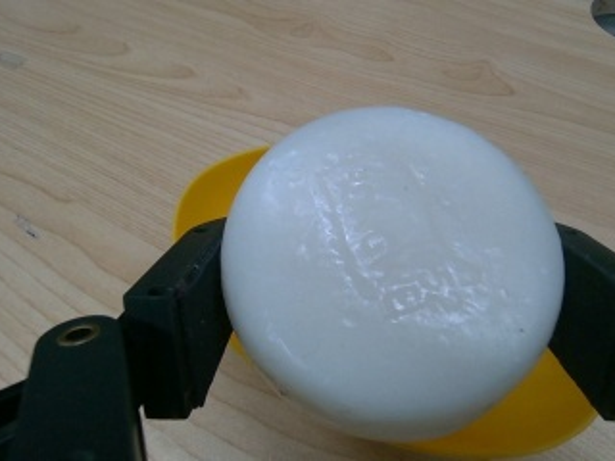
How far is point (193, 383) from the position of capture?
0.074 metres

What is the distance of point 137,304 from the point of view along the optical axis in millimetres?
70

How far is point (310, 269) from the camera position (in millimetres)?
73

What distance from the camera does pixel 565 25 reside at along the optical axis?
0.226m

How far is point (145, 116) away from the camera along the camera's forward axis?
0.755 ft

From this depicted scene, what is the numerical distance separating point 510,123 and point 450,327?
0.168 metres

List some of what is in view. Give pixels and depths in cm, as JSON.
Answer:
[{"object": "bowl", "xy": [533, 419], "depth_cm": 9.0}, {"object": "smooth white round puck-like lid", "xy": [391, 267], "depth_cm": 7.1}]

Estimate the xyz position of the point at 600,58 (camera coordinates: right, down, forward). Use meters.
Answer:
(0.159, -0.094, 0.212)

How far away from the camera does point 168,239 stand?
0.192 metres

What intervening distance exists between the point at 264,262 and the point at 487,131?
166 millimetres

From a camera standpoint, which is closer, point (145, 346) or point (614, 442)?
point (145, 346)

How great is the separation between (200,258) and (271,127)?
146 mm

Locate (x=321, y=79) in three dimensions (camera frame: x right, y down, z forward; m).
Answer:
(0.008, -0.082, 0.228)

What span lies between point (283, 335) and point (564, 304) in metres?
0.057

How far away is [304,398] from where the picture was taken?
0.226 feet

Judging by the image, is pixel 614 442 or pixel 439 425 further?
pixel 614 442

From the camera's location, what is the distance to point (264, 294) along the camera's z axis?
73mm

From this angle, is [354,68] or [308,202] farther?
[354,68]
